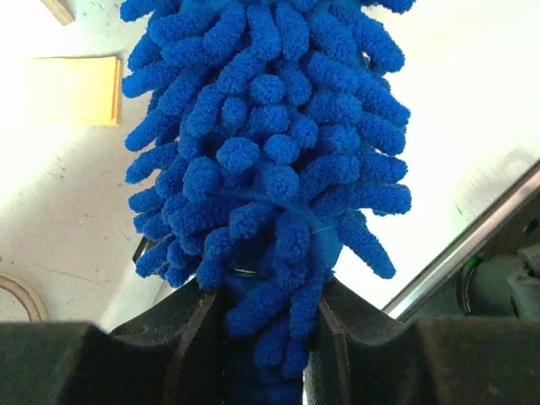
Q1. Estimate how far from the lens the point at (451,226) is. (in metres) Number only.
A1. 0.311

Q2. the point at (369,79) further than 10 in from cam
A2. No

